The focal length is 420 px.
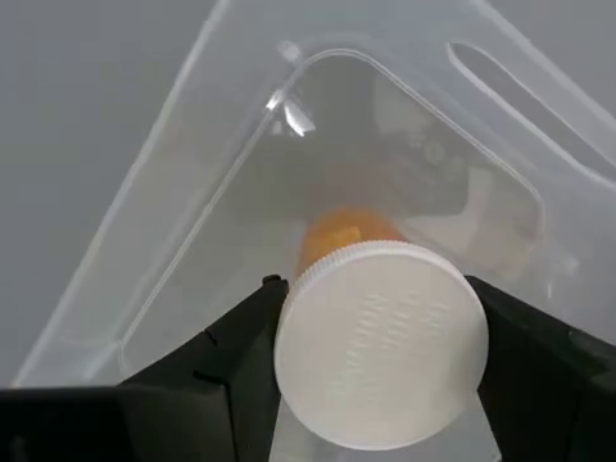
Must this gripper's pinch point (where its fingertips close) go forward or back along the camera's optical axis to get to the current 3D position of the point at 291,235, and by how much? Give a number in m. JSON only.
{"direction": "forward", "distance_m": 0.064}

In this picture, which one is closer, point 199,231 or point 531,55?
point 531,55

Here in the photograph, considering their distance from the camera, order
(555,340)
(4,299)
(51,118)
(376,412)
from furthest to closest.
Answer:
(4,299) > (51,118) > (376,412) > (555,340)

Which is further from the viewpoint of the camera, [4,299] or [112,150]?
[4,299]

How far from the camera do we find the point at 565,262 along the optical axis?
0.17m

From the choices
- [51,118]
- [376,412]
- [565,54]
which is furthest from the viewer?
[51,118]

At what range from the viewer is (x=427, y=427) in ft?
0.29

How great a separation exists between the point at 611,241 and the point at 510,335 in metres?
0.12

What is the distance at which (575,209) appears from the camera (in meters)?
0.16

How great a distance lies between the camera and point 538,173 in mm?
154

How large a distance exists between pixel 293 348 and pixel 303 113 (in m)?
0.10

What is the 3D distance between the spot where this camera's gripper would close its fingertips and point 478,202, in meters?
0.08

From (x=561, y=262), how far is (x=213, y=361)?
0.16 meters

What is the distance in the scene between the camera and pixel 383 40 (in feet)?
0.47

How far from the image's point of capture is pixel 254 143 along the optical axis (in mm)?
161

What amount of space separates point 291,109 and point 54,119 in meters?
0.09

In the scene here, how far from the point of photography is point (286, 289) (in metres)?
0.10

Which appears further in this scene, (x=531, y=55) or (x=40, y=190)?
(x=40, y=190)

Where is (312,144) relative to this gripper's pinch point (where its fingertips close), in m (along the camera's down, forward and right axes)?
(-0.050, 0.051, -0.018)

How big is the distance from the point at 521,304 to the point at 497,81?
95 mm

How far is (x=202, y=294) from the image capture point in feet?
0.61

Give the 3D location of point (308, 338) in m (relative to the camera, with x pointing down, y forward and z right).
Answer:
(0.021, 0.084, 0.000)

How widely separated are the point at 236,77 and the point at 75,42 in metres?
0.06

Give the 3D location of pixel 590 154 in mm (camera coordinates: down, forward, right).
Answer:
(-29, 149, 108)

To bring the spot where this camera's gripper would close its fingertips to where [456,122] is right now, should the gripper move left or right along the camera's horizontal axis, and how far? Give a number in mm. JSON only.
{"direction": "right", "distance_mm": 35}

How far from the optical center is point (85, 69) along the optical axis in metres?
0.16

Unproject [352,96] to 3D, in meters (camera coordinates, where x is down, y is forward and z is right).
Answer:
(-0.049, 0.151, 0.016)
